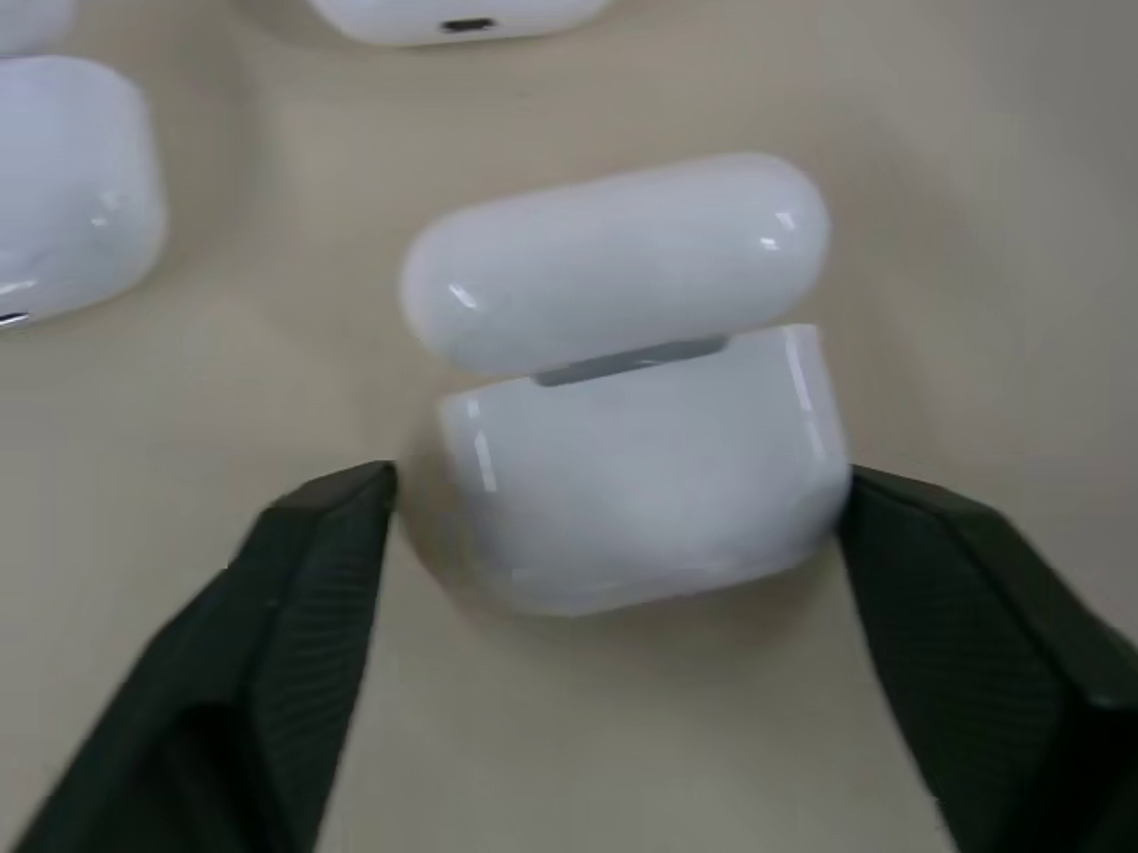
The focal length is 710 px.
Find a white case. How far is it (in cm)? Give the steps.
Location: (80, 185)
Opposite edges: (83, 61), (83, 306)
Span in pixels = 306 - 61 = 245 px
Physical span: about 3.3 cm
Distance from the camera = focal length * physical span / span in pixels = 710 * 3.3 / 245 = 9.6 cm
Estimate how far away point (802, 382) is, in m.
0.085
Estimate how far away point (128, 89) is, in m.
0.100
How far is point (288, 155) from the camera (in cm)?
10.7
